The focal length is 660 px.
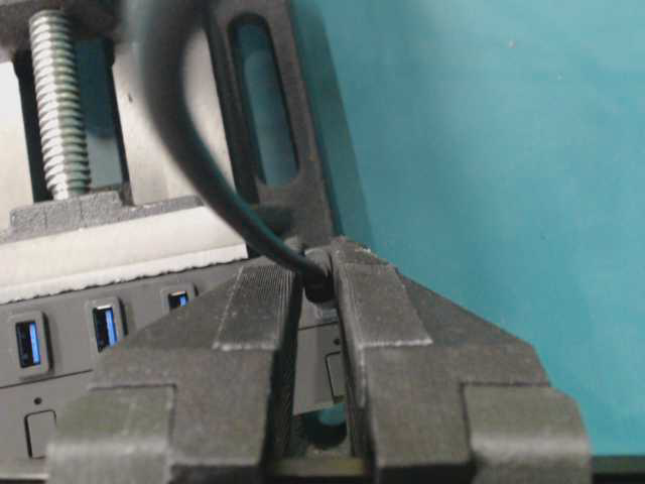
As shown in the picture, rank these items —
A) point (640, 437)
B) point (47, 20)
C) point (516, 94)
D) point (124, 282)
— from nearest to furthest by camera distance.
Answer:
point (124, 282), point (47, 20), point (640, 437), point (516, 94)

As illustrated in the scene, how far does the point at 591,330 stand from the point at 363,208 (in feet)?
0.314

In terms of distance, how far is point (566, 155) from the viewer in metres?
0.254

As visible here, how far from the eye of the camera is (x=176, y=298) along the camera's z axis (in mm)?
186

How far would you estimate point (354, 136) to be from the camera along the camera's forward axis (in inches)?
9.94

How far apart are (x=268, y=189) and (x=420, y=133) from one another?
0.064 m

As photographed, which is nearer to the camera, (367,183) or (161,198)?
(161,198)

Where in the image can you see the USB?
(318, 284)

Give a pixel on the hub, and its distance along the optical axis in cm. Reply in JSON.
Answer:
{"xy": [100, 324], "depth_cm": 18.1}

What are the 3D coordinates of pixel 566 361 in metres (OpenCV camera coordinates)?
(0.091, 0.041, 0.240)

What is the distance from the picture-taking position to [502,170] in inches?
9.93

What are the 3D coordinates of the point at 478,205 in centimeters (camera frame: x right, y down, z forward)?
(6.1, -1.7, 25.0)

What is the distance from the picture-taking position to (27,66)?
22.9cm

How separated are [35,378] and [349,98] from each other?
151 millimetres

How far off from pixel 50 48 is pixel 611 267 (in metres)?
0.212

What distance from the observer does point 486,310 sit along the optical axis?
0.797ft

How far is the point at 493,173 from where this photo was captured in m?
0.252

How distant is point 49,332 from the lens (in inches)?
7.07
